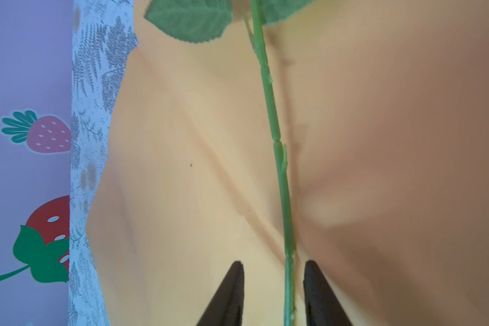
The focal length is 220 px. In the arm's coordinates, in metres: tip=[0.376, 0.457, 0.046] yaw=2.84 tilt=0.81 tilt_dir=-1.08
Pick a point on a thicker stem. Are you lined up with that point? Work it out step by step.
Thicker stem: pixel (257, 22)
Spot straight below the gripper: (298, 256)
Offset right in the image ≈ -0.012 m
Offset up in the image ≈ 0.115 m
Image right, in the arm's axes = (cos(yaw), sin(yaw)) = (cos(2.84), sin(2.84)) = (-0.955, 0.297)
Image up, in the arm's axes = (-sin(yaw), cos(yaw)) = (-0.297, -0.955)
Move = offset right * image right + offset up * image up = -0.012 * (-0.955, 0.297) + 0.115 * (-0.297, -0.955) = (-0.023, -0.113) m
New position = tip + move = (0.376, 0.457) + (-0.023, -0.113) = (0.353, 0.344) m
Distance to move = sqrt((-0.023)^2 + (-0.113)^2) = 0.115 m
Lined up (within 0.02 m)? 0.115 >= 0.02, so no
